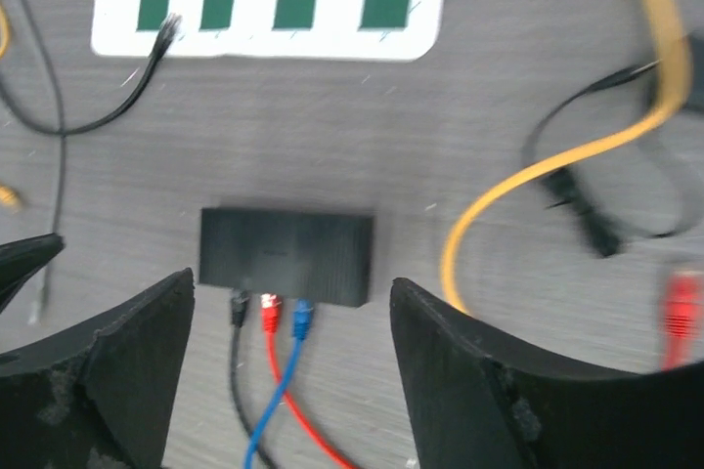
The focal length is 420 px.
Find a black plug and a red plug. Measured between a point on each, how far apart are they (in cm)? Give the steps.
Black plug: pixel (599, 232), depth ~ 25.0 cm
Red plug: pixel (271, 302), depth ~ 33.9 cm
Offset in the image plane ~ 20.9 cm
Depth offset = 33.9 - 25.0 = 8.9 cm
Total distance = sqrt(offset in the image plane**2 + depth offset**2) = sqrt(20.9**2 + 8.9**2) = 22.7 cm
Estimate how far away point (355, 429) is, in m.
0.334
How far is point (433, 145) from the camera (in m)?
0.300
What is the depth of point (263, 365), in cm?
36.4
